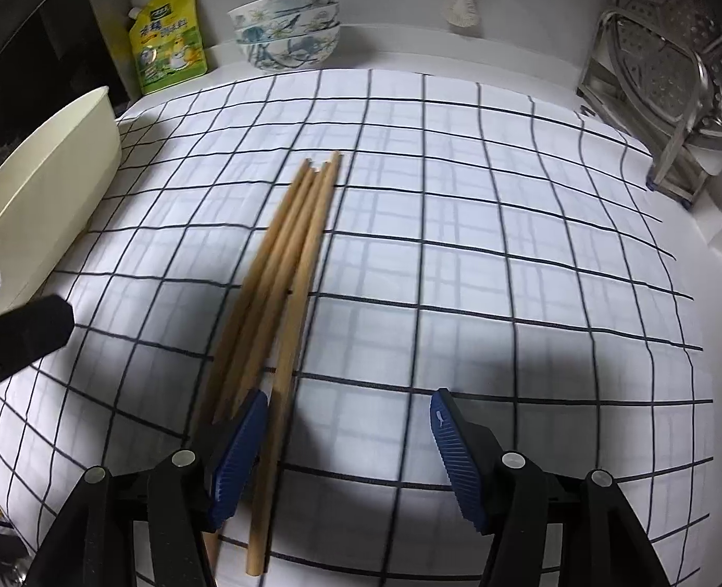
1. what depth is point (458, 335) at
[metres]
about 0.137 m
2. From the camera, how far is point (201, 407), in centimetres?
about 12.0 cm
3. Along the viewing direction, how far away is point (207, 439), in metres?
about 0.078 m
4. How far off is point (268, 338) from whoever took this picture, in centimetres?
about 13.6 cm
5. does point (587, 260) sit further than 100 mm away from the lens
yes
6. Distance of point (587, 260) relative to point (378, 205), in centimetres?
about 13.1 cm
